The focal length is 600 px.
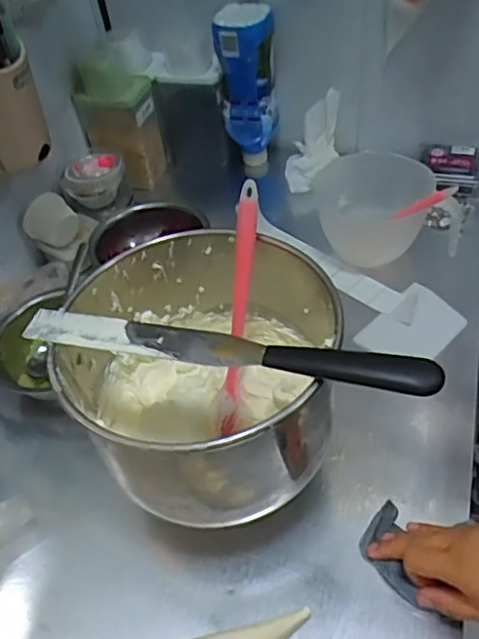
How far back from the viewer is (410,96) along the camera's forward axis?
38.63 inches

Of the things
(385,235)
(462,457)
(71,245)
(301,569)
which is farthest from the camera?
(462,457)

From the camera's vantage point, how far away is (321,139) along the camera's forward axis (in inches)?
38.95

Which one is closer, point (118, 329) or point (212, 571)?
point (118, 329)

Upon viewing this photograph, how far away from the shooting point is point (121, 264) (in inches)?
21.46

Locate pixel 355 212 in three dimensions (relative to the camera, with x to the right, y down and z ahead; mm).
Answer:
(169, -156, 865)

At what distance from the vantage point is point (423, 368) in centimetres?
39.8

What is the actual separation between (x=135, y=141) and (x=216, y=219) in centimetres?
20.9

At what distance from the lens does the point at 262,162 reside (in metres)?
1.05

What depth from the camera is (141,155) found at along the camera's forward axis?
983 mm

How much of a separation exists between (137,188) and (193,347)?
63.5 centimetres

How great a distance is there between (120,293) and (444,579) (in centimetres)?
36.7

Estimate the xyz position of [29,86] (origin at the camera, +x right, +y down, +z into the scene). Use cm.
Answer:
(-22.8, -25.4, 65.3)

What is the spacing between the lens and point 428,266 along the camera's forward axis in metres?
0.90

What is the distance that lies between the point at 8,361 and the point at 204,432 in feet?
0.91

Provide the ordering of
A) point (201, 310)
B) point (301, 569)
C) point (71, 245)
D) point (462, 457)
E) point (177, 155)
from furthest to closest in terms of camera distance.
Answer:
1. point (462, 457)
2. point (177, 155)
3. point (71, 245)
4. point (201, 310)
5. point (301, 569)

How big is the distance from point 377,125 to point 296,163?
210 millimetres

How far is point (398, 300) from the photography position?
0.74 meters

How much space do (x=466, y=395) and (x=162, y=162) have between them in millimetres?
787

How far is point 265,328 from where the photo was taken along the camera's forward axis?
0.62 meters

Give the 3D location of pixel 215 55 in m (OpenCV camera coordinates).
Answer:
(-0.038, -0.413, 0.935)

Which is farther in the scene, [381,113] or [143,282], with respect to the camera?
[381,113]

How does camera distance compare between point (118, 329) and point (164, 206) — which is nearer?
point (118, 329)
